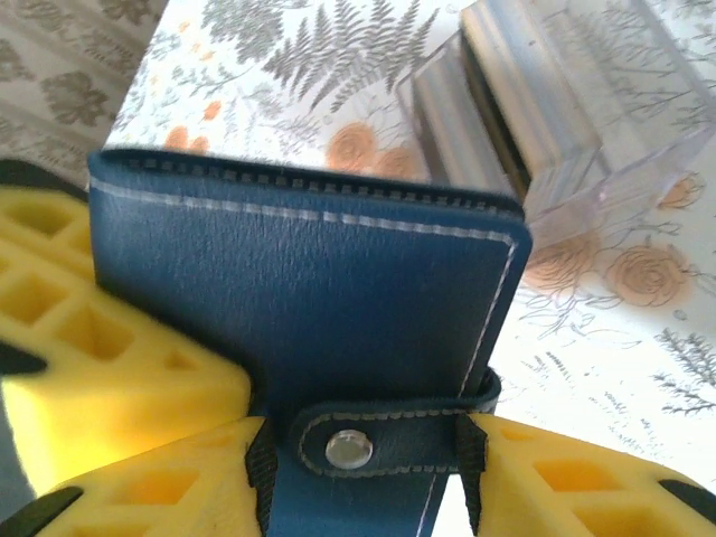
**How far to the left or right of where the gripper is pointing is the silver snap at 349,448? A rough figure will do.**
Left by 4 mm

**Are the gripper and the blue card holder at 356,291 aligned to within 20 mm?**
No

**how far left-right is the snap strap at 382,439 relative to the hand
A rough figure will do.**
Right by 3 mm

